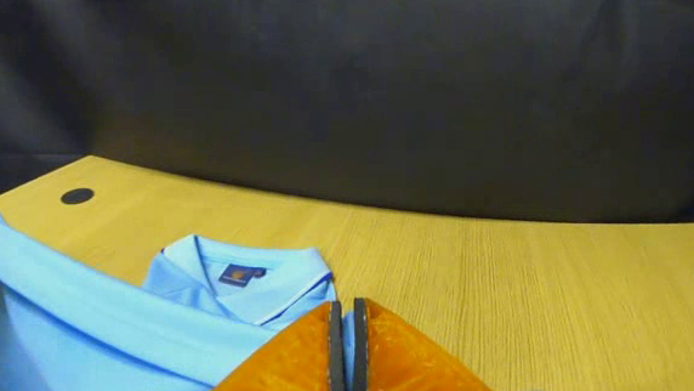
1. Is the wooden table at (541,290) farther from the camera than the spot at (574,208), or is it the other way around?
The spot at (574,208)
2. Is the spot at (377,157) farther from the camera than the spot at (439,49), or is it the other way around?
The spot at (377,157)
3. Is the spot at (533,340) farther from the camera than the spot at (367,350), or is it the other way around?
The spot at (533,340)
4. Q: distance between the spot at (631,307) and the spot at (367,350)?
0.350 m
